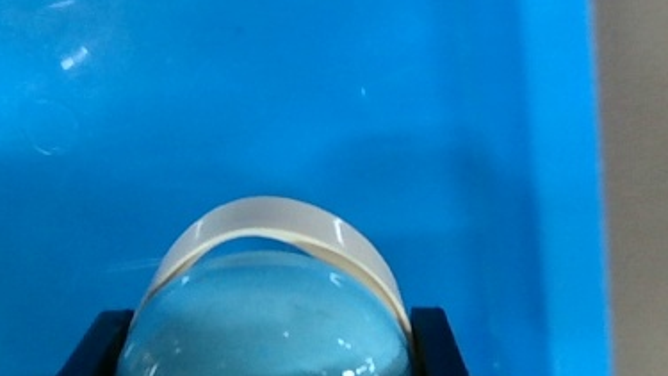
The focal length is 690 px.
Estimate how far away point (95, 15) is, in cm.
17.9
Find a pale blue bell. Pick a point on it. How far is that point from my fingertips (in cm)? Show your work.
Where the fingertips would meet: pixel (270, 337), depth ≈ 16.4 cm
Pale blue bell: pixel (278, 371), depth ≈ 12.1 cm
Forward = object depth - fingertip depth = 12.1 - 16.4 = -4.3 cm
Right of the fingertips ≈ 0.4 cm
Down from the fingertips ≈ -1.0 cm
Total distance = sqrt(forward^2 + right^2 + down^2) = sqrt((-4.3)^2 + 0.4^2 + (-1.0)^2) = 4.4 cm
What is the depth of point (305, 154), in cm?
18.6
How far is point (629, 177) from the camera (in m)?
0.184
